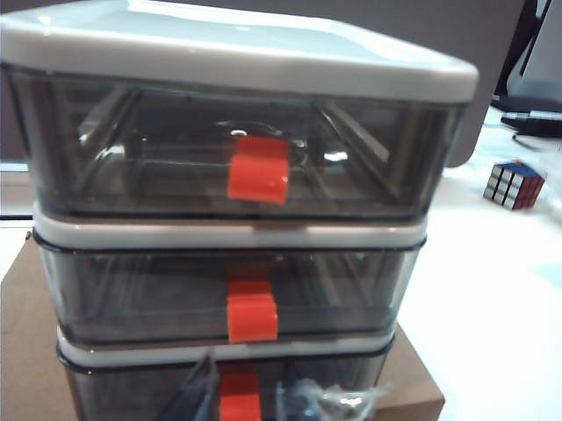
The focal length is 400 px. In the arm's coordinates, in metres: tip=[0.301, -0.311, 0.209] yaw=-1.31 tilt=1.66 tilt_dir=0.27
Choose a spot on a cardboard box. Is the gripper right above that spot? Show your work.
Cardboard box: at (36, 392)
Spot straight below the gripper: below the picture
Gap right in the picture ≈ -0.099 m
Gap up in the picture ≈ 0.065 m
Picture right, in the arm's axes = (cos(yaw), sin(yaw)) = (cos(-1.31), sin(-1.31)) = (0.258, -0.966)
Picture up, in the arm's axes = (-sin(yaw), cos(yaw)) = (0.966, 0.258)
Move = gap right · picture right + gap up · picture up = -0.099 · (0.258, -0.966) + 0.065 · (0.966, 0.258) = (0.037, 0.112) m
Target = tip + move = (0.301, -0.311) + (0.037, 0.112) = (0.338, -0.199) m
Distance to move = √(0.037² + 0.112²) = 0.118 m
Lined up (within 0.02 m)? 0.118 ≥ 0.02, so no
